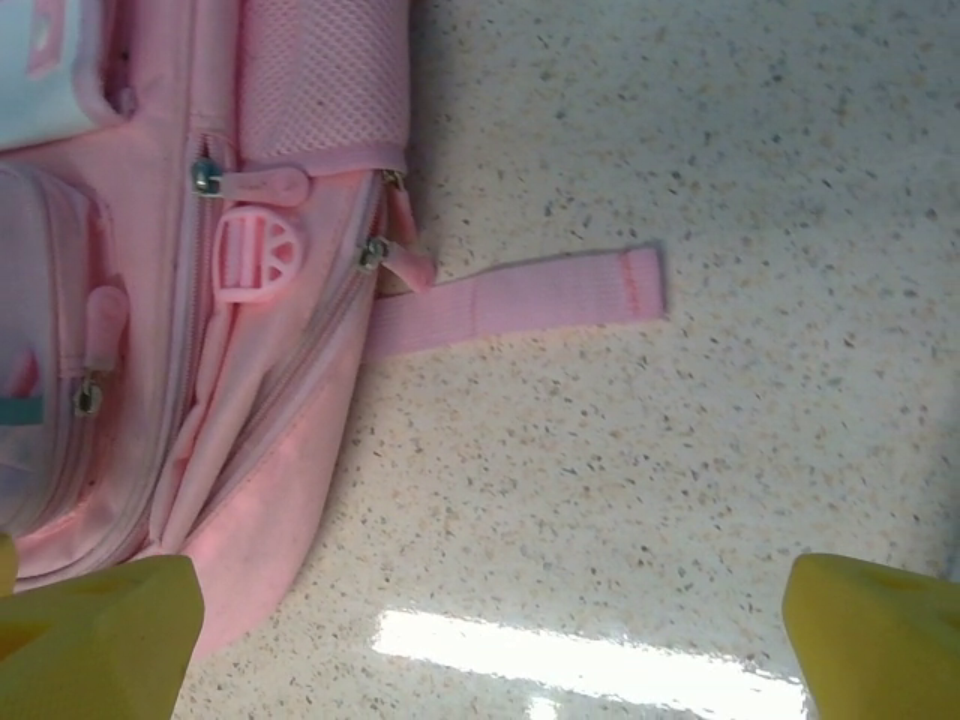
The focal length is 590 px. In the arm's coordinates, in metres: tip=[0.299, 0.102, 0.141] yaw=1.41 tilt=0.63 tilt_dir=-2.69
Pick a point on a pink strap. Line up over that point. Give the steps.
Pink strap: pixel (608, 288)
Going straight down, the gripper lands at: (630, 476)
Error right in the image ≈ -0.006 m
Error up in the image ≈ 0.069 m
Image right, in the arm's axes = (cos(yaw), sin(yaw)) = (cos(1.41), sin(1.41)) = (0.160, 0.987)
Image up, in the arm's axes = (-sin(yaw), cos(yaw)) = (-0.987, 0.160)
Move = error right × image right + error up × image up = -0.006 × (0.160, 0.987) + 0.069 × (-0.987, 0.160) = (-0.069, 0.005) m
Goal = tip + move = (0.299, 0.102) + (-0.069, 0.005) = (0.230, 0.107) m
Distance to move = √((-0.069)² + 0.005²) = 0.069 m
Already lined up (within 0.02 m)? 0.069 ≥ 0.02, so no
